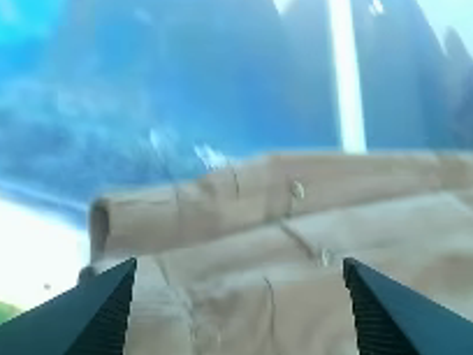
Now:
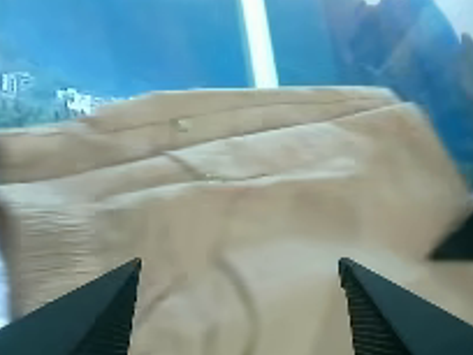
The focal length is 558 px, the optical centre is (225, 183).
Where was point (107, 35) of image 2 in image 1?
[255, 97]
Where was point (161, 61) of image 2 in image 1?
[306, 128]
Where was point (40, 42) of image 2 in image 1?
[189, 99]
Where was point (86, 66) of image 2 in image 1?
[232, 127]
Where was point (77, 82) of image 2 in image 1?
[222, 143]
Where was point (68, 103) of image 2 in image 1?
[211, 165]
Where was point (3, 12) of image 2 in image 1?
[156, 66]
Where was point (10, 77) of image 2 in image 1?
[157, 133]
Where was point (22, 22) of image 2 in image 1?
[172, 76]
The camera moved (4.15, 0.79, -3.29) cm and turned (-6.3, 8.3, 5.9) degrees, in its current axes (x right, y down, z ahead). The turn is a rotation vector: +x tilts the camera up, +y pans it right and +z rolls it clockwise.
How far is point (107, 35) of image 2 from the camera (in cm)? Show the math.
In image 1: (255, 97)
Lens distortion: small
With the camera's turn undone = (255, 97) rotated by (6.3, -8.3, -5.9) degrees = (161, 34)
Disparity in x = 161 − 107 = 54 px
Pixels from centre = 161 − 225 = -64 px
Depth = (focal length × move right − pixels from centre × move ahead) ÷ disparity = (558 × 4.15 − (-64) × (-3.29)) ÷ 54 = (2315.7 − 210.56) ÷ 54 = 2105.14 ÷ 54 = 39.0 cm
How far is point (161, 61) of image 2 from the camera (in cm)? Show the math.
In image 1: (306, 128)
Lens distortion: small
With the camera's turn undone = (306, 128) rotated by (6.3, -8.3, -5.9) degrees = (216, 62)
Disparity in x = 216 − 161 = 55 px
Pixels from centre = 216 − 225 = -9 px
Depth = (focal length × move right − pixels from centre × move ahead) ÷ disparity = (558 × 4.15 − (-9) × (-3.29)) ÷ 55 = (2315.7 − 29.61) ÷ 55 = 2286.09 ÷ 55 = 41.6 cm
